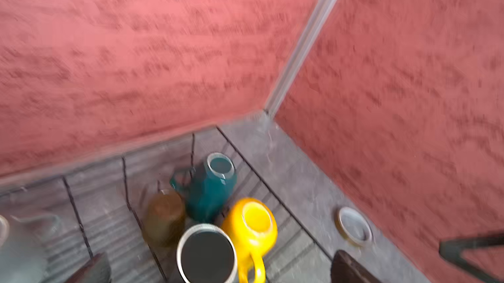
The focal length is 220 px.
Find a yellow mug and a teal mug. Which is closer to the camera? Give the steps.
Yellow mug: at (250, 227), depth ≈ 33.6 cm
Teal mug: at (207, 191), depth ≈ 37.2 cm
Compare the depths: 33.6 < 37.2
Answer: yellow mug
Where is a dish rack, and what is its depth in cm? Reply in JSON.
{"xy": [101, 193], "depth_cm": 43.4}
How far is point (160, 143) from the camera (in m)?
0.562
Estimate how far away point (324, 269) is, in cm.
46.3
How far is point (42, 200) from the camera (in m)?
0.396
